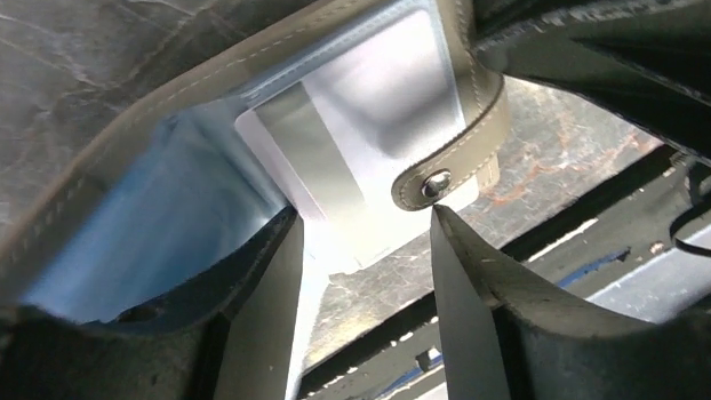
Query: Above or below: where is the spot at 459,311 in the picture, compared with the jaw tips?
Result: Below.
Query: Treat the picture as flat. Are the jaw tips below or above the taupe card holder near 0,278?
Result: Above.
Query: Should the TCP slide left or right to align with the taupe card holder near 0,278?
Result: Left.
